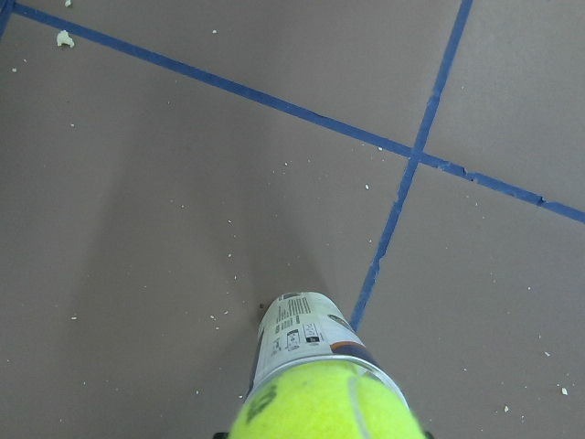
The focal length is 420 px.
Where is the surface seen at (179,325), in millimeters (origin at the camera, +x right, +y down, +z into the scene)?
(-104, 95, 390)

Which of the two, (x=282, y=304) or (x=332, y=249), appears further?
(x=332, y=249)

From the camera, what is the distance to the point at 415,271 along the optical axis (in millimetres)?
394

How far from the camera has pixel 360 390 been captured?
0.178m

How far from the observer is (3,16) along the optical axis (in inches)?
15.27

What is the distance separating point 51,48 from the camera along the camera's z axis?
38.9cm

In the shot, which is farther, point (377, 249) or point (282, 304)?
point (377, 249)

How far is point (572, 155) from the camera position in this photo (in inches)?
15.69

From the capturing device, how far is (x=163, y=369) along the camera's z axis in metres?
0.389

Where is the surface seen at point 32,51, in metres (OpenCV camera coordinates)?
(-0.239, -0.156, 0.388)

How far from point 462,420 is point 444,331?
0.084 meters

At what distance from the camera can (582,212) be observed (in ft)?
1.307

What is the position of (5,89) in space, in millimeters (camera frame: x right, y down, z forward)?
(-264, -121, 387)

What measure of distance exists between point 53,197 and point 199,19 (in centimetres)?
21.1

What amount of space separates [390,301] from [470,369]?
0.323 feet

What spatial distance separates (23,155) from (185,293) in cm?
19.4

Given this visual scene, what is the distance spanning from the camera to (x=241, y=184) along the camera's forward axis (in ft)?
1.283

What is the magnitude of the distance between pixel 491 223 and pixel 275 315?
0.229 meters

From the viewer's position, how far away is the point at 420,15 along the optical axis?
396mm

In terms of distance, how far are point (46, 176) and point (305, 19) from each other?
279mm

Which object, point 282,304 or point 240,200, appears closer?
point 282,304
